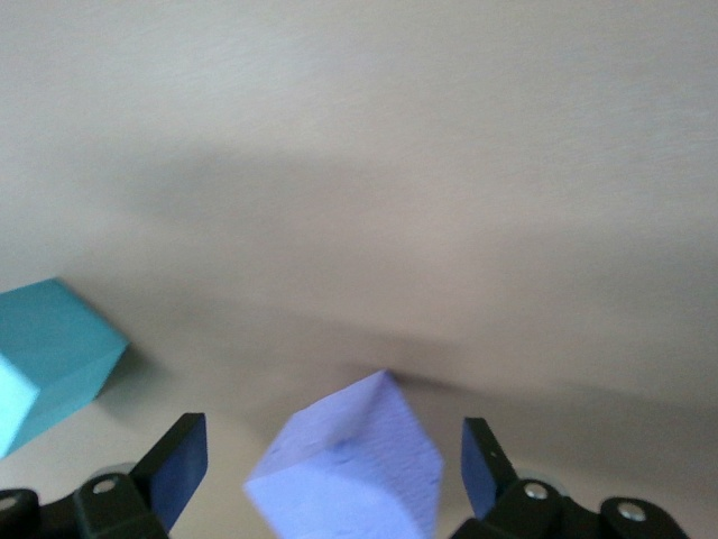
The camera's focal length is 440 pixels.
For a student exercise: find the displacement, in the gripper frame, from the fingertips to the purple block at [352, 466].

Right: 6mm / down: 17mm / forward: 11mm.

What movement along the gripper's own three axes takes its tips to the blue cube at [61, 350]?

Left: 152mm / up: 15mm / forward: 69mm.

